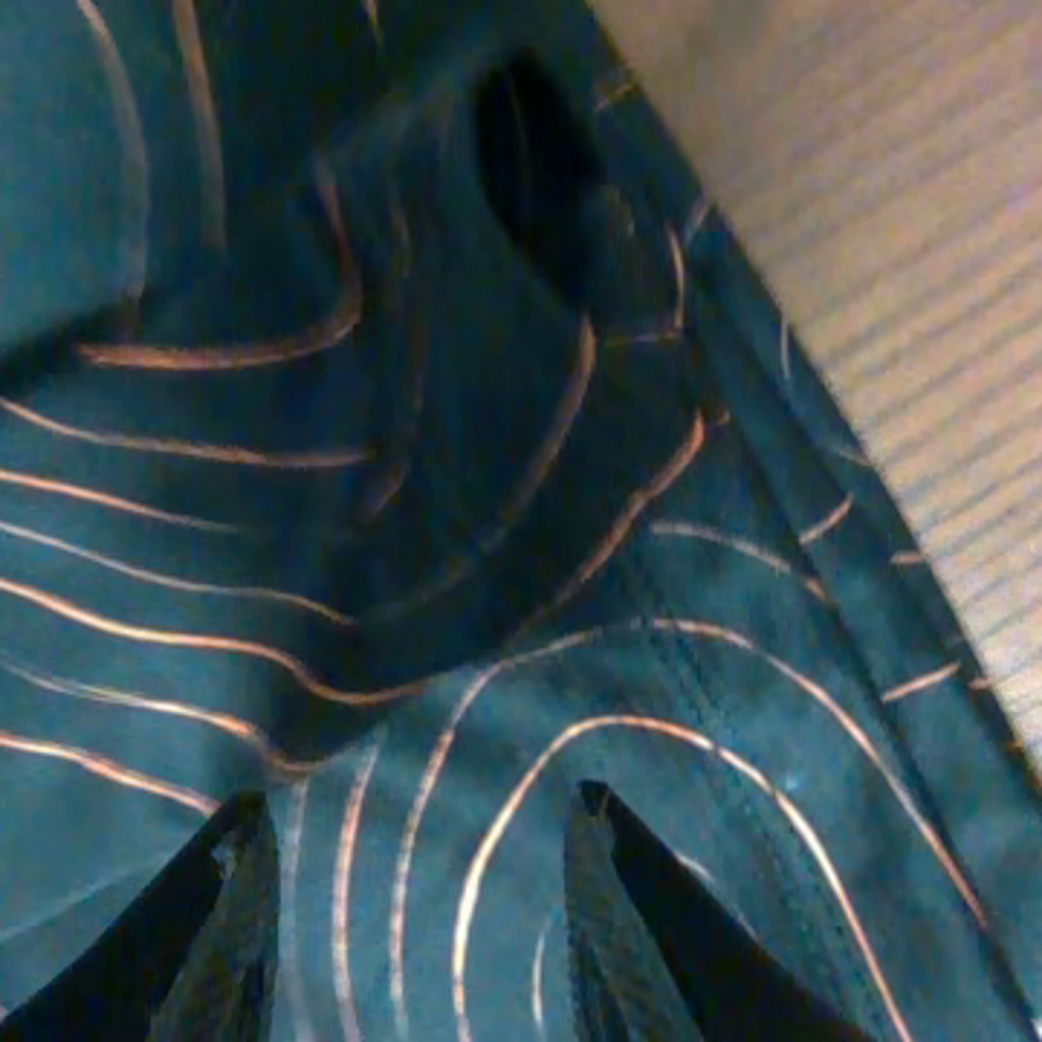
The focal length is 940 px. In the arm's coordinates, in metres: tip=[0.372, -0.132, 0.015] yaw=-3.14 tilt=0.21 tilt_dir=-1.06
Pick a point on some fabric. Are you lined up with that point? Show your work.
Fabric: at (406, 536)
Where the gripper would land: (433, 746)
Gap right in the picture ~ -0.004 m
Gap up in the picture ~ 0.027 m
Picture right, in the arm's axes = (cos(yaw), sin(yaw)) = (cos(-3.14), sin(-3.14)) = (-1.000, -0.002)
Picture up, in the arm's axes = (-sin(yaw), cos(yaw)) = (0.002, -1.000)
Move = gap right * picture right + gap up * picture up = -0.004 * (-1.000, -0.002) + 0.027 * (0.002, -1.000) = (0.004, -0.027) m
Target = tip + move = (0.372, -0.132) + (0.004, -0.027) = (0.376, -0.159) m
Length of the move = sqrt(0.004**2 + (-0.027)**2) = 0.027 m
Lined up (within 0.02 m)? 0.027 >= 0.02, so no
